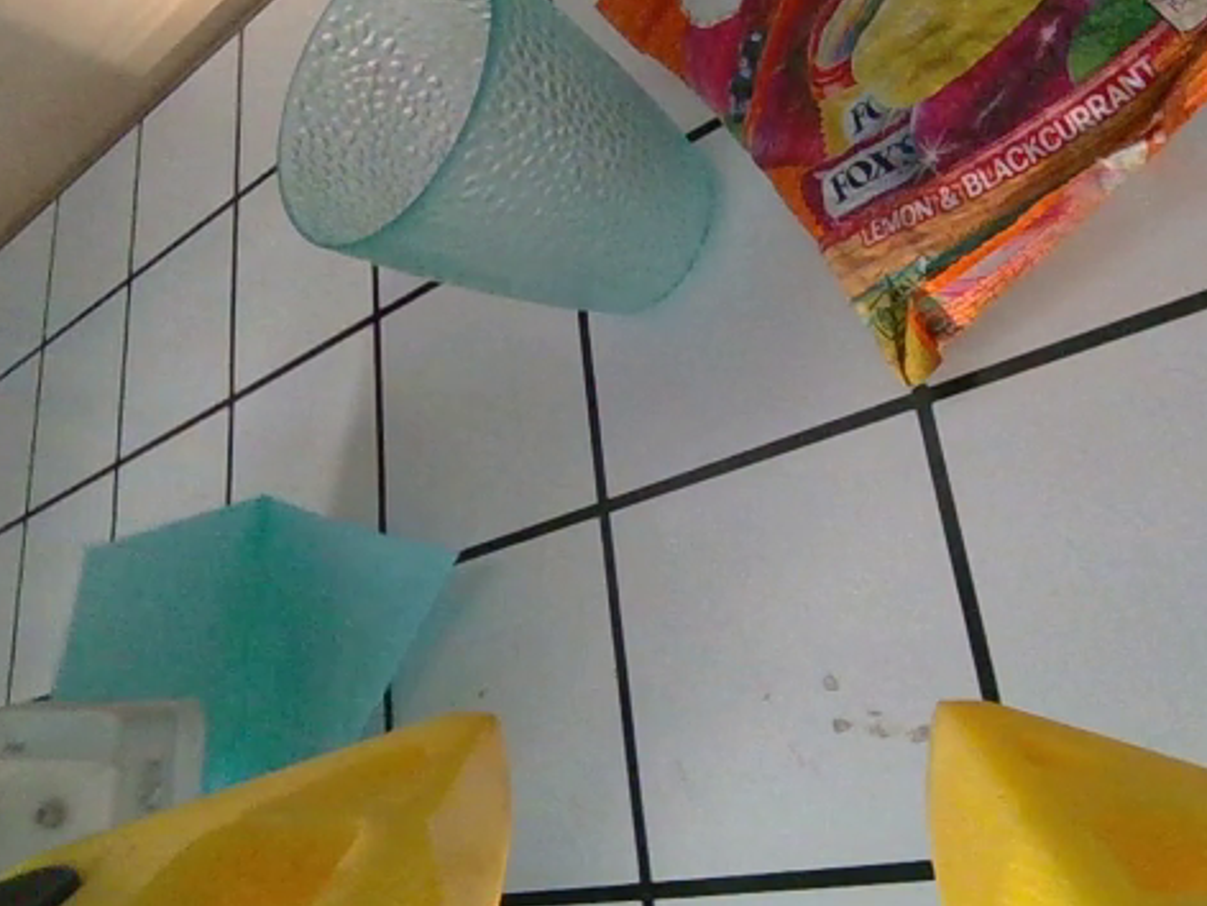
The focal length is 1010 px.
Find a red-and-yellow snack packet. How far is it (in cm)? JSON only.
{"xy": [1024, 21], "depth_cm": 20.7}
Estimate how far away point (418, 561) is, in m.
0.328
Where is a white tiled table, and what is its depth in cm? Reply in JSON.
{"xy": [1152, 536], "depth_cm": 20.0}
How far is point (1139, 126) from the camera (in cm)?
19.9
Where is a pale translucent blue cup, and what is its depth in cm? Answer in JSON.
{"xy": [489, 124], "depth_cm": 20.4}
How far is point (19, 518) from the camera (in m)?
0.541
